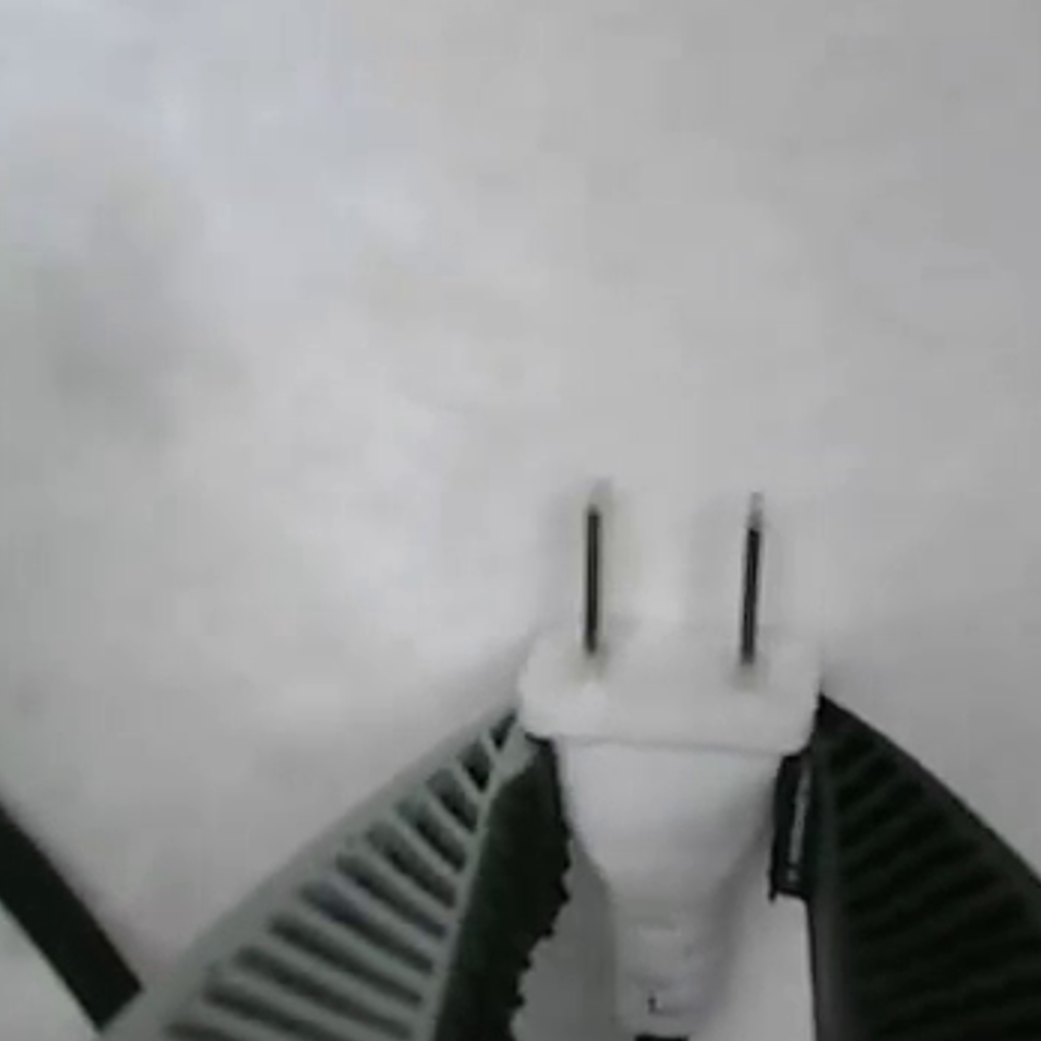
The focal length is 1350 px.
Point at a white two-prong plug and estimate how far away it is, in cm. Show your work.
Position in the image: (670, 724)
Endpoints: (521, 705), (770, 793)
Size in pixels = sqrt((770 - 521)**2 + (793 - 705)**2) = 264 px
True size ~ 2.3 cm
Depth = focal length * true size / size in pixels = 1350 * 2.3 / 264 = 11.8 cm
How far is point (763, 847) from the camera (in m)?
0.124
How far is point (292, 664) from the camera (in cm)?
12.7
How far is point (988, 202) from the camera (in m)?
0.109
